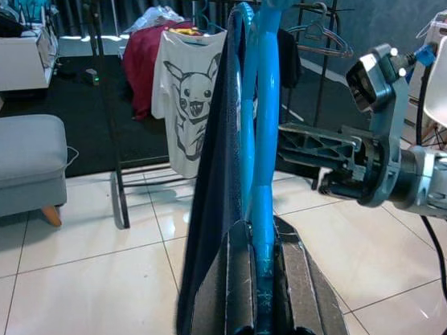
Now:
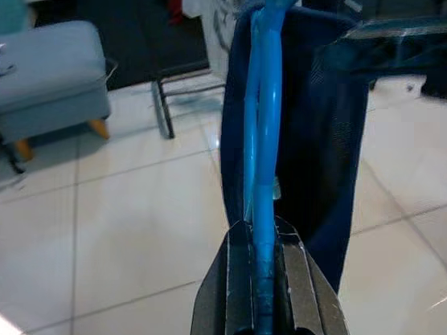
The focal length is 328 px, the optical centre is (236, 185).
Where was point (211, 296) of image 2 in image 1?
on the gripper
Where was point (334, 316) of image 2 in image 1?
on the gripper
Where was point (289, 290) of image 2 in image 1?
on the gripper
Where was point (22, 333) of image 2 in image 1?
out of view
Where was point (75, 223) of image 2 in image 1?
[8, 319]
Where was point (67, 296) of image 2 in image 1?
out of view
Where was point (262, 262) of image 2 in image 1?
on the gripper
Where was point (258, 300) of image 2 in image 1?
on the gripper
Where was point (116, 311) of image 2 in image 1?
out of view
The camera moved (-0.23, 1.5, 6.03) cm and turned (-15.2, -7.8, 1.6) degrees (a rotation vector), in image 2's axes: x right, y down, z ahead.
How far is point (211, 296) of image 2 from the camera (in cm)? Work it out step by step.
In image 1: it moves with the camera, so can't triangulate
Depth ≈ 7.2 cm
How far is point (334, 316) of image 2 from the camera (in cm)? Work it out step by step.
In image 1: it moves with the camera, so can't triangulate
Depth ≈ 6.9 cm
